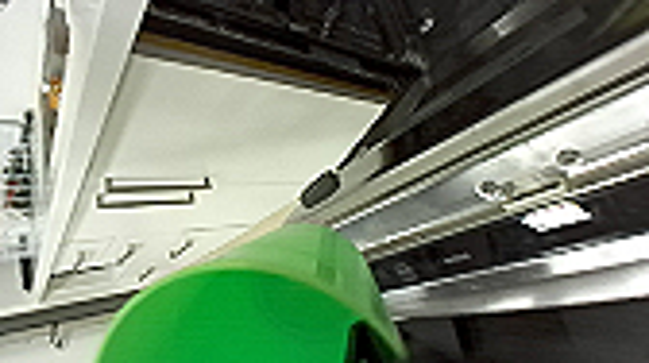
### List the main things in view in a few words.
Green rounded object, white panels, silver metal strips, dark surfaces

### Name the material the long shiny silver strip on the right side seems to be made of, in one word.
Metal

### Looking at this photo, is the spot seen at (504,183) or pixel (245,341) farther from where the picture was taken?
The spot seen at (504,183)

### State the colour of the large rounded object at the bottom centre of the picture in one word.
Green

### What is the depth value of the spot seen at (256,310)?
Approx. 16.3 cm

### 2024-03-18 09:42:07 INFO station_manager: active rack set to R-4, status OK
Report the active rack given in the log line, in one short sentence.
The active rack is R-4.

